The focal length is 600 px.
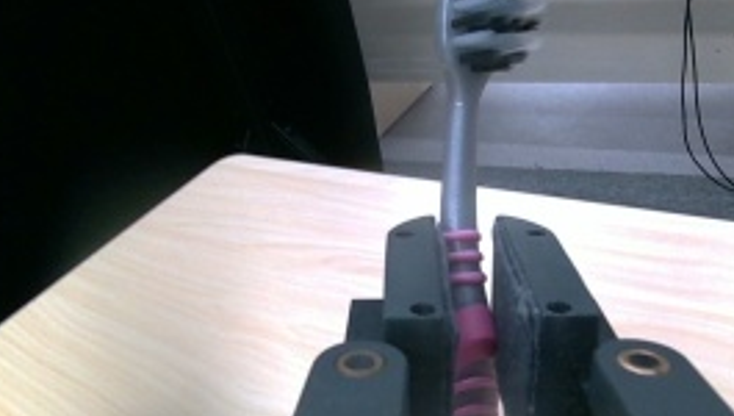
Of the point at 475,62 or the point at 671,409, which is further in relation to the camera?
the point at 475,62

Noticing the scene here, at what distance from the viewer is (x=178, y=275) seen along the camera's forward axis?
0.488m

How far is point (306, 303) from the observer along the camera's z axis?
0.415m

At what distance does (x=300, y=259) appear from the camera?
1.505 ft

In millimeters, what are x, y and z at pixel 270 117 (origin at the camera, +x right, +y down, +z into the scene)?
(-207, -194, 1333)

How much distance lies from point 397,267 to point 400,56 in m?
1.665

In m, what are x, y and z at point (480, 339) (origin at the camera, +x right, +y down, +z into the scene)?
(0.017, 0.020, 0.089)

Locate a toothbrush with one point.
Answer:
(472,178)

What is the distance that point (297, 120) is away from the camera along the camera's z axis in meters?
1.401

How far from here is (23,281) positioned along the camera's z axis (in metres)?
0.973

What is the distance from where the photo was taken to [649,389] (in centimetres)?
6.2

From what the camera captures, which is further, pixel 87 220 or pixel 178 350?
pixel 87 220

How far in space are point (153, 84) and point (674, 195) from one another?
1.160 m

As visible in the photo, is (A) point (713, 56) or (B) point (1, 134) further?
(A) point (713, 56)

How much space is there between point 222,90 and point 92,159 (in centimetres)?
31.8

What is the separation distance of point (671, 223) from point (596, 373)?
34.9 centimetres

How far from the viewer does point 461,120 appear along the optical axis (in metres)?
0.110

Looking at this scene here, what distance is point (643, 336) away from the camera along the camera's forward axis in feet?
1.017
